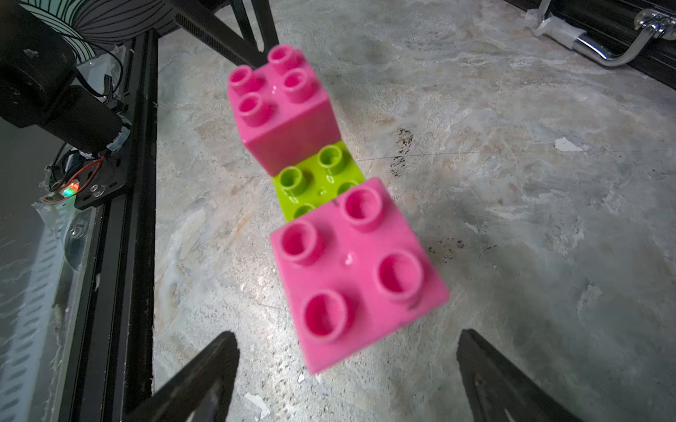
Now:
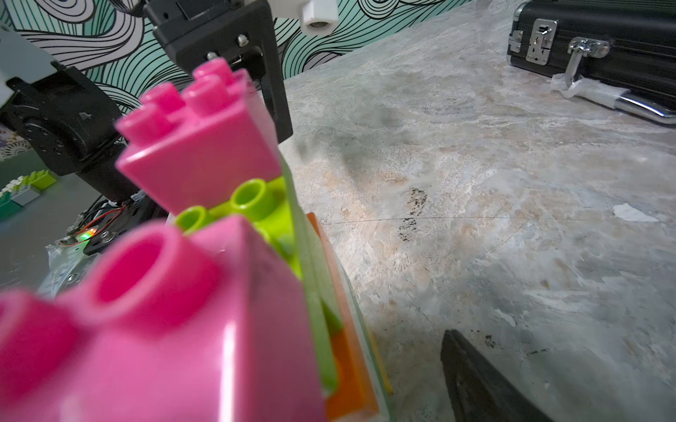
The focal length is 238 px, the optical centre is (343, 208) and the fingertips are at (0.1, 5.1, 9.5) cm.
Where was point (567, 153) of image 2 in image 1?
[528, 93]
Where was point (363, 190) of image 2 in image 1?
[355, 131]
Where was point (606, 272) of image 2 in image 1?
[542, 190]
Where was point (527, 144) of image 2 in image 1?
[498, 84]
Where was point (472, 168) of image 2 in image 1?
[451, 108]
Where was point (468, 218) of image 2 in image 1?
[447, 154]
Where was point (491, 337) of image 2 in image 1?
[461, 242]
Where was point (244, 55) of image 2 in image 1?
out of view
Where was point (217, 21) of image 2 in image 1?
out of view
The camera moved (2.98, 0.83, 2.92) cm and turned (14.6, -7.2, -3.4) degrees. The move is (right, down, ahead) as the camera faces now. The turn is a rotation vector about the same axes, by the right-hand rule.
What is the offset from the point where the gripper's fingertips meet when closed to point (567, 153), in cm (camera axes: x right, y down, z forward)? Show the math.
In image 1: (528, 93)
Lens distortion: small, but non-square pixels can throw off triangulation
Estimated depth ≈ 20.8 cm
Right of the camera ≈ 19.5 cm
Down from the camera ≈ -4.4 cm
Offset = (right, down, depth) - fingertips = (19.5, -4.4, 20.8) - (0.1, 5.1, 9.5) = (19.4, -9.5, 11.3) cm
Between the fingers? no
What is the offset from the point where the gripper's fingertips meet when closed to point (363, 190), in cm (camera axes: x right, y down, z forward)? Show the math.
In image 1: (355, 131)
Lens distortion: small
With the camera's turn undone = (355, 131) rotated by (-14.6, 7.2, 3.4) degrees = (387, 195)
Shift in x = 387 - 363 = 24 px
Pixels from centre = 387 - 343 = 44 px
Depth = (focal length × move right - pixels from centre × move ahead) / shift = (238 × 2.98 - 44 × 2.92) / 24 = (709.24 - 128.48) / 24 = 580.76 / 24 = 24.2 cm
Right of the camera = (x - centre x) × depth / focal length = (363 - 343) × 24.2 / 238 = 2.0 cm
Down from the camera = (y - centre y) × depth / focal length = (190 - 208) × 24.2 / 238 = -1.8 cm
Offset = (right, down, depth) - fingertips = (2.0, -1.8, 24.2) - (0.1, 5.1, 9.5) = (1.9, -6.9, 14.7) cm
Between the fingers? no
